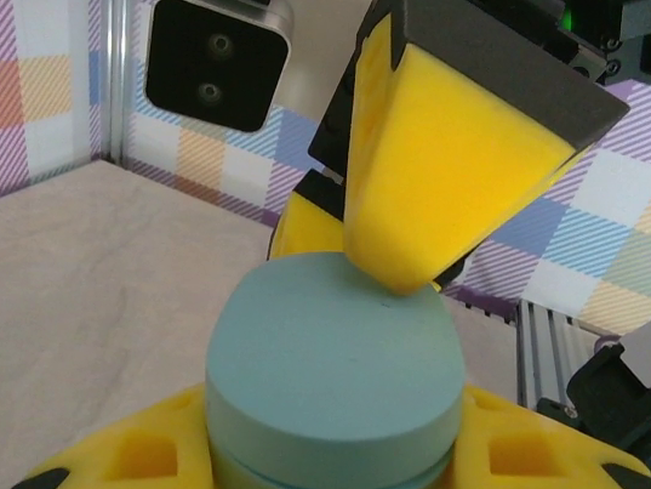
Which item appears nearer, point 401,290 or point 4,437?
point 401,290

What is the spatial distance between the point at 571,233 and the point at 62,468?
0.721 m

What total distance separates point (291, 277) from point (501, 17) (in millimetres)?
90

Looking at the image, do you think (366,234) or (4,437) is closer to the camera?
(366,234)

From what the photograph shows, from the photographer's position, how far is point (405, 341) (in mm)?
72

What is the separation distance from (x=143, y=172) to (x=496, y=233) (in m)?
0.622

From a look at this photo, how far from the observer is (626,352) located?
15.52 inches

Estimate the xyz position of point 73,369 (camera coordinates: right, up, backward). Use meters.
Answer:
(-0.232, -0.115, -0.439)

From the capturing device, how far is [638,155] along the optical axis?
23.67 inches

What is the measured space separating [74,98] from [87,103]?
0.108 feet

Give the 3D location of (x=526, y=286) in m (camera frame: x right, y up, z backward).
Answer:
(0.308, -0.065, -0.725)

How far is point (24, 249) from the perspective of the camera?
0.561 m

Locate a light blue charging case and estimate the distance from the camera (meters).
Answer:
[330,367], 0.066 meters

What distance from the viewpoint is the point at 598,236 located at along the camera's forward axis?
65.9 centimetres

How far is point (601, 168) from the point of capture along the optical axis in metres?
0.621

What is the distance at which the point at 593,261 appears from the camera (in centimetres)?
67.6

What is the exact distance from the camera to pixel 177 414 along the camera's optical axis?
74 millimetres

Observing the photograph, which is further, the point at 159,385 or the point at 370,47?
the point at 159,385
